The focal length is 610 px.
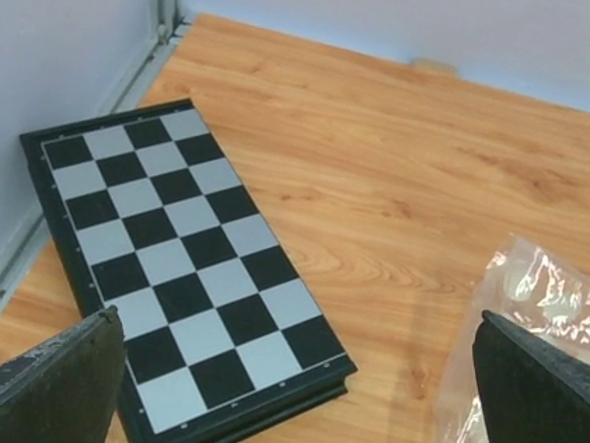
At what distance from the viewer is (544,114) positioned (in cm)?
71.4

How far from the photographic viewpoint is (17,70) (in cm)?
49.6

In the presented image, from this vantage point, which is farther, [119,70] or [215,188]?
[119,70]

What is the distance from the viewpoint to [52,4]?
52.4 centimetres

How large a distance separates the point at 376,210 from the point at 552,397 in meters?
0.478

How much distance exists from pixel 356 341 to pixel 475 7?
1.410 feet

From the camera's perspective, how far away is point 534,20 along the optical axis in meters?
0.689

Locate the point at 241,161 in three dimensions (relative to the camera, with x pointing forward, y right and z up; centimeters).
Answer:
(59.6, -5.2, 5.7)

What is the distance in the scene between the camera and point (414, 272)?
1.745 ft

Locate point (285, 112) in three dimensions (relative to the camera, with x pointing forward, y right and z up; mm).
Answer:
(652, -10, 115)

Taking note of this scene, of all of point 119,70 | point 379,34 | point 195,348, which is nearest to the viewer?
point 195,348

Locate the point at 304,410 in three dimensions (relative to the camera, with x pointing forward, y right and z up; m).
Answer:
(0.432, 0.007, -0.137)

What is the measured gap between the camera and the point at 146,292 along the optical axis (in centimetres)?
44.0

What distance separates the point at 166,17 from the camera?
76.5 cm

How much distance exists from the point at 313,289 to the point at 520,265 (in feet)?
0.546

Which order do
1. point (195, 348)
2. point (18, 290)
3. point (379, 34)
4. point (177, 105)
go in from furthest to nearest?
point (379, 34), point (177, 105), point (18, 290), point (195, 348)

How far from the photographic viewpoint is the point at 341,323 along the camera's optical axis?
1.601 feet

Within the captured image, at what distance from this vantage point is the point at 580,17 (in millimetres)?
674

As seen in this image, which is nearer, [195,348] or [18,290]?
[195,348]

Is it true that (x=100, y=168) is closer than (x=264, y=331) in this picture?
No

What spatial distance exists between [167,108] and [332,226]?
0.190m

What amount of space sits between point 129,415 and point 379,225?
28.6 centimetres

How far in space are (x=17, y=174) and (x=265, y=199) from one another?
217 millimetres
